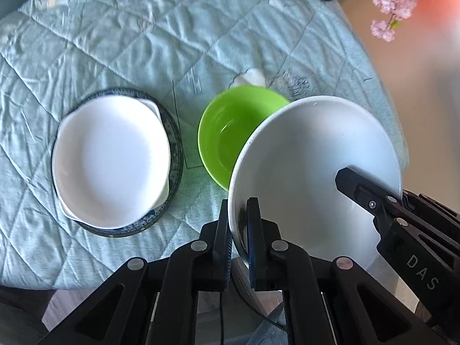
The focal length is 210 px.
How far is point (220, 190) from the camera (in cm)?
25.0
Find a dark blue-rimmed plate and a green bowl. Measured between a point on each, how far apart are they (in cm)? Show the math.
Dark blue-rimmed plate: pixel (173, 138), depth ~ 24.1 cm
Green bowl: pixel (234, 132), depth ~ 26.1 cm
Offset in the image plane ~ 7.3 cm
Depth offset = 26.1 - 24.1 = 2.0 cm
Total distance = sqrt(offset in the image plane**2 + depth offset**2) = sqrt(7.3**2 + 2.0**2) = 7.6 cm
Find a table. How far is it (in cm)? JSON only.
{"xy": [160, 33], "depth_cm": 27.6}
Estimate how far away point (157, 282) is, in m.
0.061
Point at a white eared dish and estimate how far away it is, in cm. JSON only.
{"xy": [112, 159], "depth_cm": 21.5}
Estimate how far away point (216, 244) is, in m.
0.081
